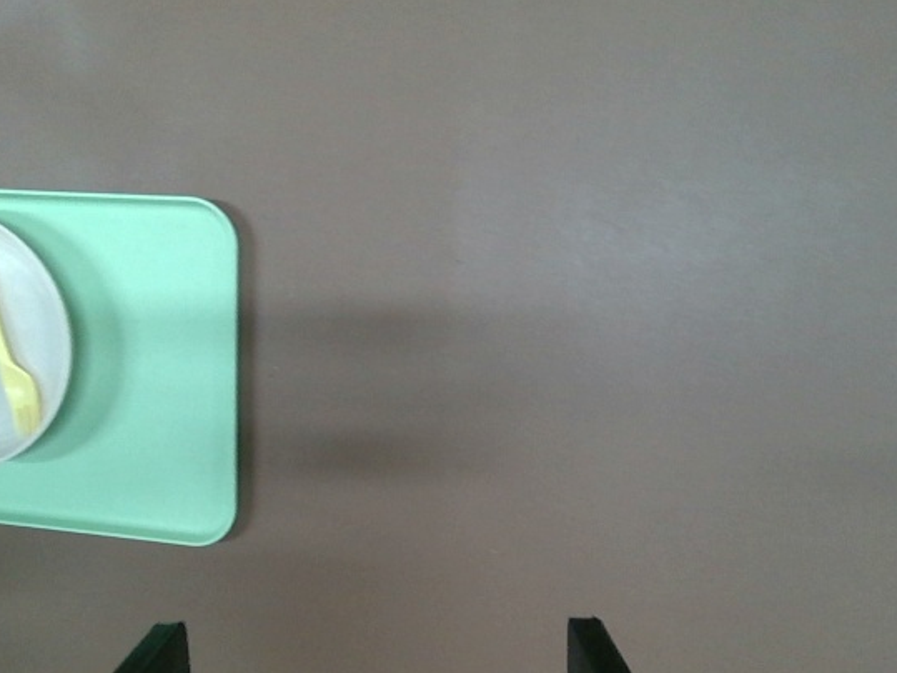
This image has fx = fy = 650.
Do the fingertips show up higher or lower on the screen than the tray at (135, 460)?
lower

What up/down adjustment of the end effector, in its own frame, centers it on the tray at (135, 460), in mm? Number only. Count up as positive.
-32

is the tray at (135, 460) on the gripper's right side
no

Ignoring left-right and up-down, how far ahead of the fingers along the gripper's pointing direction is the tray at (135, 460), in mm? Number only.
347

